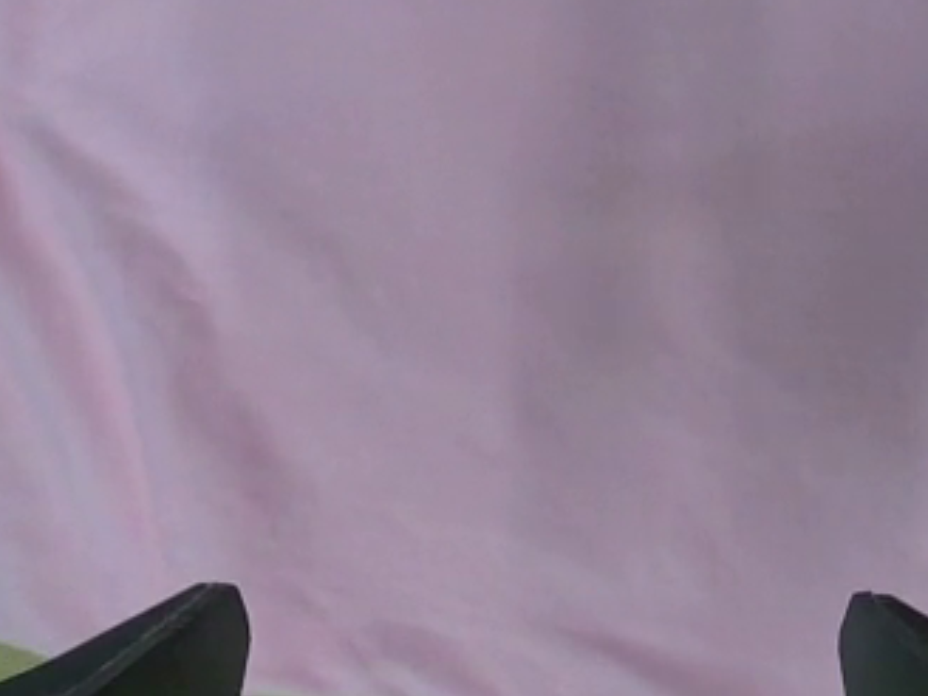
How far must the fingertips go to be at the pink cloth at column 547, row 241?
(A) 105 millimeters
(B) 56 millimeters
(A)
